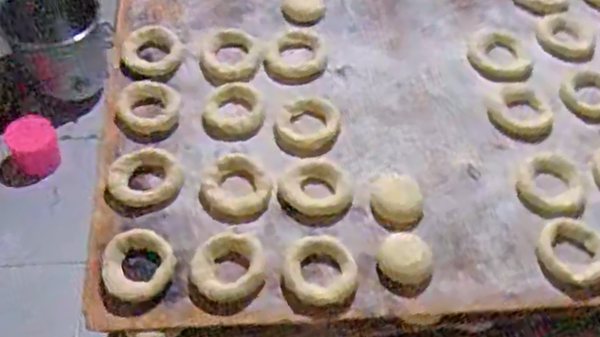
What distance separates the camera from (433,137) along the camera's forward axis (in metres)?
0.63

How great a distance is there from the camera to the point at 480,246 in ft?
1.82

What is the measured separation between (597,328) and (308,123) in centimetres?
31.3

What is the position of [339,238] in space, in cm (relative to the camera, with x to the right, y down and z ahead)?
(3.3, 5.9, 53.7)

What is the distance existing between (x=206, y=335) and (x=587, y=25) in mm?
548

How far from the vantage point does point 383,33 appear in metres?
0.72

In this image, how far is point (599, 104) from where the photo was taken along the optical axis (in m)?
0.66

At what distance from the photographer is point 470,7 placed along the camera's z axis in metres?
0.77

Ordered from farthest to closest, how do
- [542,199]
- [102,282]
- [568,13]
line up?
1. [568,13]
2. [542,199]
3. [102,282]

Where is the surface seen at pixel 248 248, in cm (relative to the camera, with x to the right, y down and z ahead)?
(-4.3, 6.7, 53.3)

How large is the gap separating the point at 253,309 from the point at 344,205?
0.410ft

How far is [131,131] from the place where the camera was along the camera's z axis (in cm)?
61.7

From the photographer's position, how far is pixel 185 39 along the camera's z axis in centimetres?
70.9

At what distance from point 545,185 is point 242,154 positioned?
0.28 metres

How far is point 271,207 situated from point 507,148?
24.1 cm

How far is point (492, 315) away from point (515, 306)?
0.02 meters

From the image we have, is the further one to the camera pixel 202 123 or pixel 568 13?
pixel 568 13

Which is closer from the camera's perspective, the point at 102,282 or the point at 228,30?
the point at 102,282

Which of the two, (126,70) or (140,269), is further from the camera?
(126,70)

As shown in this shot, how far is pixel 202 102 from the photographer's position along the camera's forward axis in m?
0.62

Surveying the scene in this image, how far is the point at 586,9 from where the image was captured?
750 mm

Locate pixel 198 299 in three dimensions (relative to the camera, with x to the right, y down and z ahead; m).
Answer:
(-0.081, 0.104, 0.508)

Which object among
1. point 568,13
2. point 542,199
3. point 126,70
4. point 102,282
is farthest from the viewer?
point 568,13
